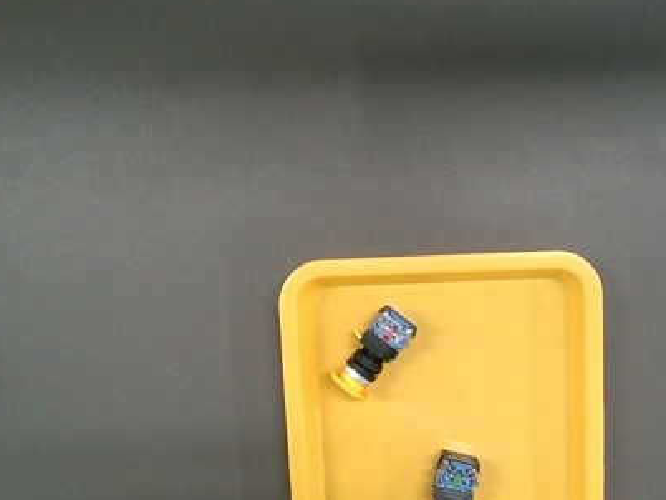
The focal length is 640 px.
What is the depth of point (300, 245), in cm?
55.5
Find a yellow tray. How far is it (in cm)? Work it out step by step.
Pixel: (497, 373)
Opposite edges: (289, 453), (602, 441)
Size in pixels = √((602 − 289)² + (453 − 441)²) = 313 px
Real size ≈ 26.5 cm
Depth = focal length × real size ÷ size in pixels = 640 × 26.5 ÷ 313 = 54.2 cm
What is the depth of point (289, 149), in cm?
54.6
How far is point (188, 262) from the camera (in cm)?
56.2
